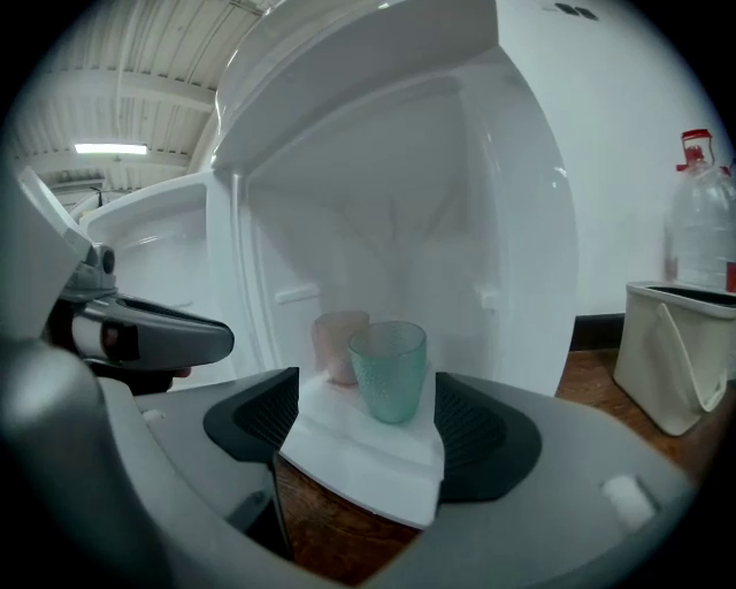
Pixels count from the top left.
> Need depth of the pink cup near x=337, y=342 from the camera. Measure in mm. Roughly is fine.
roughly 220 mm
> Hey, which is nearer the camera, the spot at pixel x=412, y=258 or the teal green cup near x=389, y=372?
the teal green cup near x=389, y=372
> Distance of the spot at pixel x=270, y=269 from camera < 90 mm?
no
